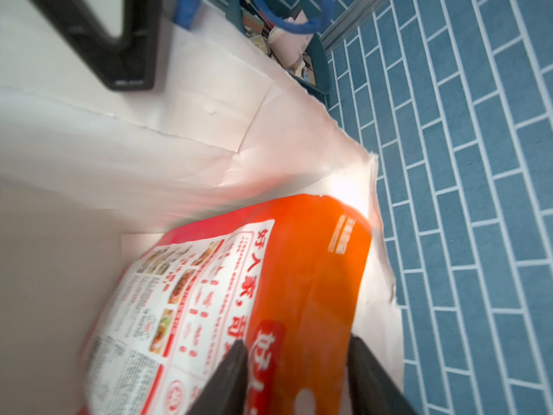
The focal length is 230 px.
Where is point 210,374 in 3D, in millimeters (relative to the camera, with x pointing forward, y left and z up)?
(101, 28, -68)

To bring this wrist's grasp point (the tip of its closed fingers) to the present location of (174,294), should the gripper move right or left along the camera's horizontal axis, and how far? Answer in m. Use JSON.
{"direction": "left", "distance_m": 0.071}

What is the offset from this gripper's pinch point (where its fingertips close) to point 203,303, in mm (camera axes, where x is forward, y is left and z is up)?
(33, 46, 5)

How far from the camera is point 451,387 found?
1.164 feet

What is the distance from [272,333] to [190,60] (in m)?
0.105

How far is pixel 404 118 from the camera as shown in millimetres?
455

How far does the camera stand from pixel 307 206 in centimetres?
11.5

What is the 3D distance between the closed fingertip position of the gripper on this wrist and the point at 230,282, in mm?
45

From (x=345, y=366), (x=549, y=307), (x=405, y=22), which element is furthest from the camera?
(x=405, y=22)

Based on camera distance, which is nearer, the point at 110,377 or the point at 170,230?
the point at 110,377

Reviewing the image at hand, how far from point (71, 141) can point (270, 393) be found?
13.0 cm

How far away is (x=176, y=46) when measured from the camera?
0.093m

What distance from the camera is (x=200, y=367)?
0.107m

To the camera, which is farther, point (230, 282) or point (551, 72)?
point (551, 72)

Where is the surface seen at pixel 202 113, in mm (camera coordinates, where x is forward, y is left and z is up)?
(114, 34, 41)

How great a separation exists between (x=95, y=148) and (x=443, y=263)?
47.4 cm

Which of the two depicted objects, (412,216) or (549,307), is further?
(412,216)

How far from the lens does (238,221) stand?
0.160 m

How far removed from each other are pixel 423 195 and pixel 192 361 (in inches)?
17.63

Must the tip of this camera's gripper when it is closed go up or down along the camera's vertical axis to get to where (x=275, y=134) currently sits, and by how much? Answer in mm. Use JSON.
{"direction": "up", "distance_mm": 88}

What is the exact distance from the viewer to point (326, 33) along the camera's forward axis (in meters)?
0.591

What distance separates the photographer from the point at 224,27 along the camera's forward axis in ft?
0.308

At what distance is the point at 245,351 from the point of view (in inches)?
3.41

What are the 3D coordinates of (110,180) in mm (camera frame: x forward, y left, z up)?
(149, 100, 15)

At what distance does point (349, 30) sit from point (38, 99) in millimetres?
648

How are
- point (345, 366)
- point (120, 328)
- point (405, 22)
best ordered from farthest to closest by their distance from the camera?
point (405, 22) > point (120, 328) > point (345, 366)

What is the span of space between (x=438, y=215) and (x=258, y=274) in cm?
41.3
